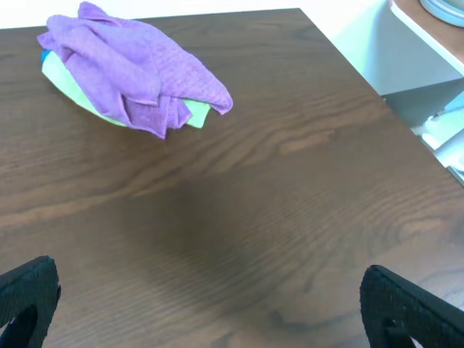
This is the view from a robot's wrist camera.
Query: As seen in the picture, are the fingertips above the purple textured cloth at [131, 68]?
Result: No.
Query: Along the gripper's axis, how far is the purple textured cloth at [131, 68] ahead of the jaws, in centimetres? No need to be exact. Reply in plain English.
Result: Counting only the direction the gripper points, the purple textured cloth at [131, 68] is ahead of the jaw tips by 31 centimetres.
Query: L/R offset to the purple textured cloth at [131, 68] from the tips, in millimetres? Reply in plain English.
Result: Relative to the jaws, the side-to-side position of the purple textured cloth at [131, 68] is 92 millimetres left.
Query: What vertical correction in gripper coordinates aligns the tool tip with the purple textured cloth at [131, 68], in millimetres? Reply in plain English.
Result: The gripper's vertical error to the purple textured cloth at [131, 68], expressed in its own frame, is 30 millimetres up.
